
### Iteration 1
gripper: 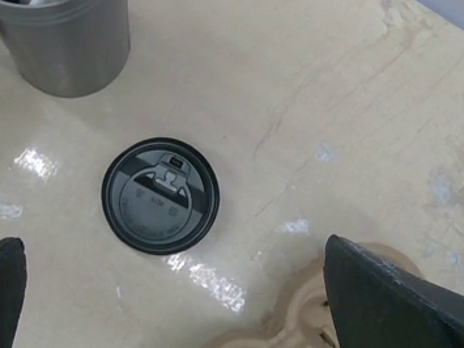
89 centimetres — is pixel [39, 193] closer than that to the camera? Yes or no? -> yes
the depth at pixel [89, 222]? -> 42.3 centimetres
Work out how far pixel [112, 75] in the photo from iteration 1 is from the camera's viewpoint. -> 43.7 centimetres
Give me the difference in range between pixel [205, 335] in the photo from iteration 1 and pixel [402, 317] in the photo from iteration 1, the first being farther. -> 32.1 centimetres

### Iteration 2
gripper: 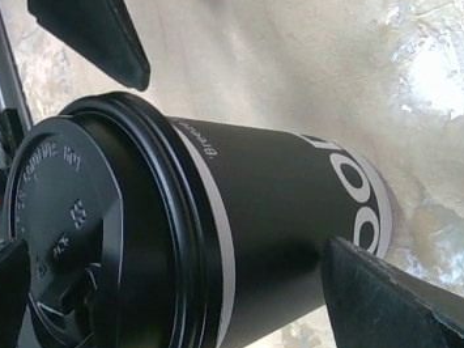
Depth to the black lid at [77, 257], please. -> 12.7 centimetres
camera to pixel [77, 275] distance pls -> 12.6 centimetres
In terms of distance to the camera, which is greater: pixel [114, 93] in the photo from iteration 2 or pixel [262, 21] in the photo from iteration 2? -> pixel [262, 21] in the photo from iteration 2
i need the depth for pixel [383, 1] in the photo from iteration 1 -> 50.5 centimetres

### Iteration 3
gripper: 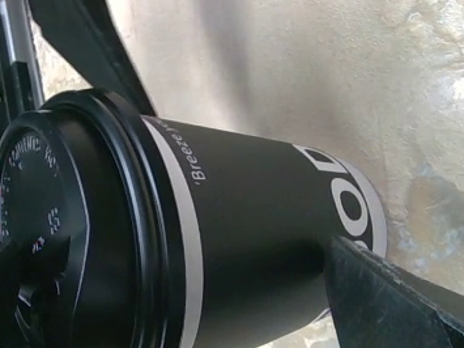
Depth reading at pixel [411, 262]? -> 18.0 centimetres
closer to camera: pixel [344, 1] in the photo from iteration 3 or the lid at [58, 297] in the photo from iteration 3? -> the lid at [58, 297] in the photo from iteration 3
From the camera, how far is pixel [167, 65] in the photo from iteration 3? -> 28.6 centimetres
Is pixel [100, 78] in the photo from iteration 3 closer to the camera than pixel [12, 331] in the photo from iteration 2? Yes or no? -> no
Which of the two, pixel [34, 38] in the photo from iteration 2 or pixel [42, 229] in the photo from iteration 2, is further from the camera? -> pixel [34, 38] in the photo from iteration 2
